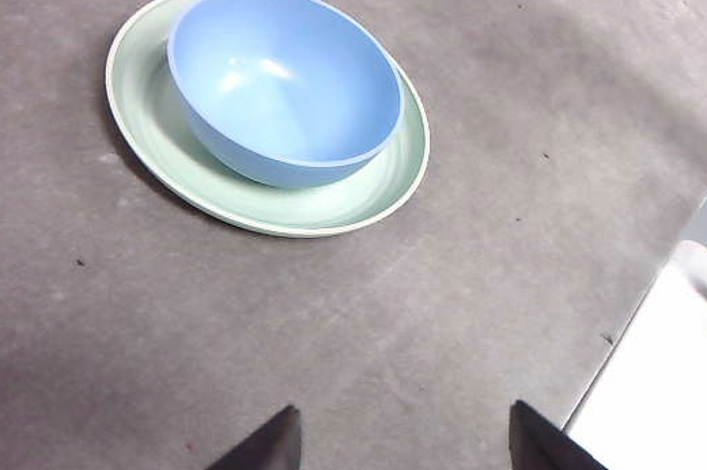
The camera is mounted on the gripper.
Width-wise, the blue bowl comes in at 0.14 meters.
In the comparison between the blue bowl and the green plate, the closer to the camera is the green plate.
